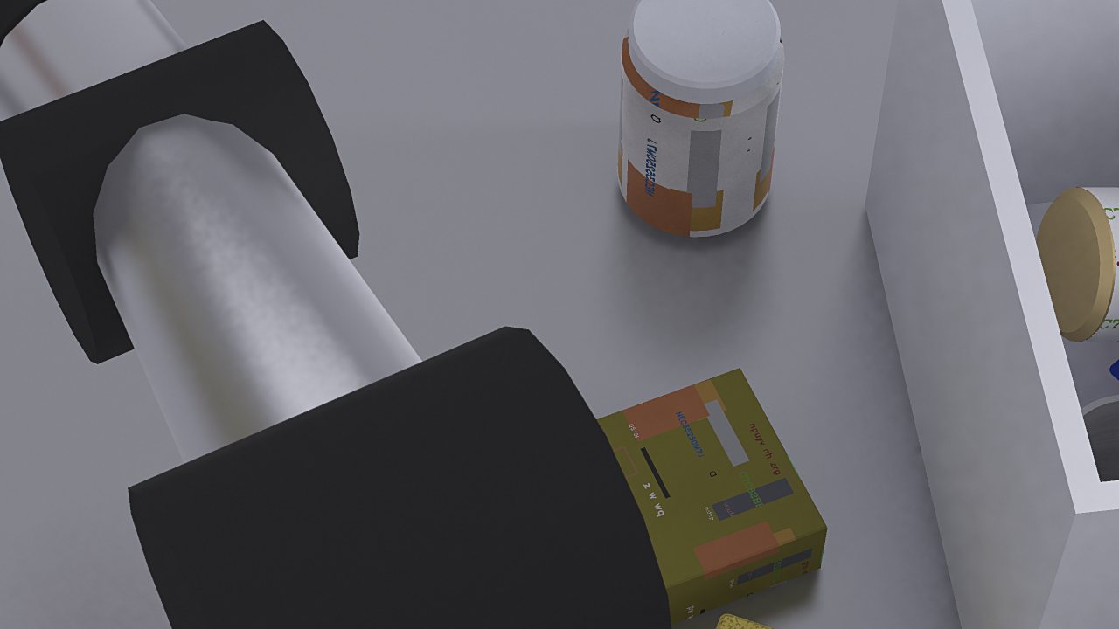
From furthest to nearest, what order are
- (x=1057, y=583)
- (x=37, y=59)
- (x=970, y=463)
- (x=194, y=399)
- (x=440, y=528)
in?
(x=970, y=463) > (x=1057, y=583) > (x=37, y=59) > (x=194, y=399) > (x=440, y=528)

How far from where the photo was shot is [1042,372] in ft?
3.313

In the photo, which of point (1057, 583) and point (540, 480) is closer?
point (540, 480)

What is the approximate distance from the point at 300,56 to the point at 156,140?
0.556m

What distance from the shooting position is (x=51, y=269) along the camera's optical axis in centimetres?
88.1

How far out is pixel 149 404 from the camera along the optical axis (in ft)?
4.136

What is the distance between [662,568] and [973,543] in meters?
0.133

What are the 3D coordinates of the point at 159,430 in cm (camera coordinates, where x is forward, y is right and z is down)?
(125.3, -18.4, 5.3)

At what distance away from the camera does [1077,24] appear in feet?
3.965

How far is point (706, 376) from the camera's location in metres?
1.269

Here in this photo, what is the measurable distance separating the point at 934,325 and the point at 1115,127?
0.527 feet

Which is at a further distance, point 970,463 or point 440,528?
point 970,463

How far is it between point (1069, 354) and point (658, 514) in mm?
225

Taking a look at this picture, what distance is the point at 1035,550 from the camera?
3.424 ft

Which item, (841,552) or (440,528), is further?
(841,552)

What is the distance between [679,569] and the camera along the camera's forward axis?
1.169 metres

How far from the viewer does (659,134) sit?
1248 mm

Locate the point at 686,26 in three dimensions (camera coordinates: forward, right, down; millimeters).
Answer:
(1234, 58, -131)

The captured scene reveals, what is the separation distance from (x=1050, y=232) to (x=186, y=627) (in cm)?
66.2

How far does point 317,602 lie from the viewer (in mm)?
548

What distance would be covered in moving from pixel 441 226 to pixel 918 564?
0.938 ft

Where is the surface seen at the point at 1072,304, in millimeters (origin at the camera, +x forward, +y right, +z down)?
(1156, 218, -4)

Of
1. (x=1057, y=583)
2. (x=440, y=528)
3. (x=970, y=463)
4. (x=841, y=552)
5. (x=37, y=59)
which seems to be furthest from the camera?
(x=841, y=552)
